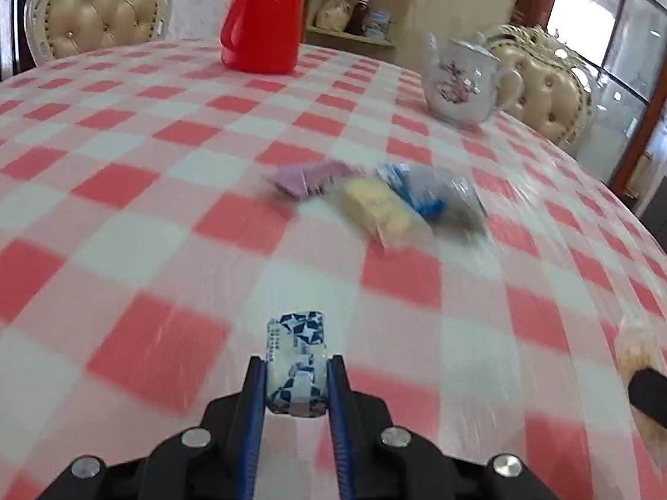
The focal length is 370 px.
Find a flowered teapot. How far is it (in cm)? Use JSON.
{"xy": [461, 80], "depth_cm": 48.2}
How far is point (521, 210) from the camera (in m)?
0.355
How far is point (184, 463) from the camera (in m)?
0.071
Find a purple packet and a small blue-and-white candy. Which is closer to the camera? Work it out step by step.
Purple packet: pixel (307, 178), depth ≈ 26.8 cm
Small blue-and-white candy: pixel (298, 363), depth ≈ 11.8 cm
Compare the depths: 11.8 < 26.8
Answer: small blue-and-white candy
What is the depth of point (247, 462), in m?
0.075
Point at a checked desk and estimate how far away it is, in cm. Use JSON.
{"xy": [61, 220], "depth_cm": 21.6}
